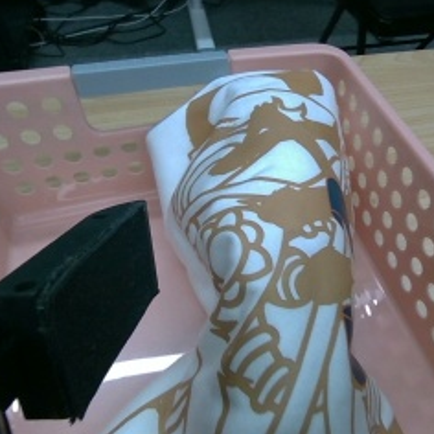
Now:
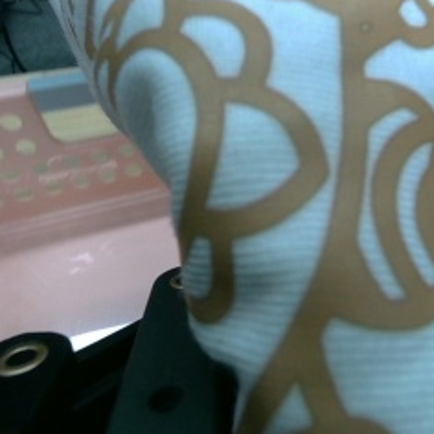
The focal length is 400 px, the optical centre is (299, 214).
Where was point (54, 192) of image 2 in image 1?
[83, 182]
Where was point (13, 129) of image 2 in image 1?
[53, 113]
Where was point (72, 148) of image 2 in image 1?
[105, 136]
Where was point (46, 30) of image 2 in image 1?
hidden
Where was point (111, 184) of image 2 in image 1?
[138, 177]
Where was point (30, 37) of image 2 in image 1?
hidden
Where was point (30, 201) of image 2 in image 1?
[59, 190]
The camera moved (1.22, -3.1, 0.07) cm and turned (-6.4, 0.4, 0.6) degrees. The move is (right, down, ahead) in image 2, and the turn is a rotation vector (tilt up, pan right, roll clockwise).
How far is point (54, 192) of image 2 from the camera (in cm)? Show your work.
Same point in image 1: (83, 182)
Lens distortion: small
With the camera's turn undone = (83, 182) rotated by (6.4, -0.4, -0.6) degrees = (76, 139)
Shift in y = 139 - 192 = -53 px
Pixels from centre = 139 - 214 = -75 px
Depth = (focal length · move down - pixels from centre · move ahead) / shift = (400 · (-3.1) - (-75) · 0.07) / (-53) = (-1240 - (-5.25)) / (-53) = -1234.75 / (-53) = 23.3 cm
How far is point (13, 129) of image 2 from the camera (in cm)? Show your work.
Same point in image 1: (53, 113)
Lens distortion: small
With the camera's turn undone = (53, 113) rotated by (6.4, -0.4, -0.6) degrees = (39, 66)
Shift in y = 66 - 129 = -63 px
Pixels from centre = 66 - 214 = -148 px
Depth = (focal length · move down - pixels from centre · move ahead) / shift = (400 · (-3.1) - (-148) · 0.07) / (-63) = (-1240 - (-10.36)) / (-63) = -1229.64 / (-63) = 19.5 cm
